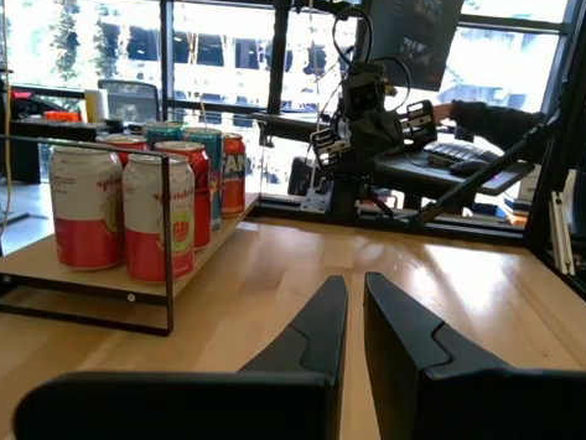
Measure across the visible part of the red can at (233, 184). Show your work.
Physical size ≈ 11.8 cm
Edges: (233, 213), (234, 134)
Size in the image = √((234 - 233)² + (213 - 134)²) = 79 px
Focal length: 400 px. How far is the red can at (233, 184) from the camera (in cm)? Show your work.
Distance from the camera = focal length · physical size / size in the image = 400 · 11.8 / 79 = 59.7 cm
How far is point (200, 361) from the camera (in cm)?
36.5
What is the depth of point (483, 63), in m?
3.327
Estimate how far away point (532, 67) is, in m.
3.283
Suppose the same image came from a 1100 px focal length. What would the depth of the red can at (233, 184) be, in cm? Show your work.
Distance from the camera = focal length · physical size / size in the image = 1100 · 11.8 / 79 = 164.3 cm
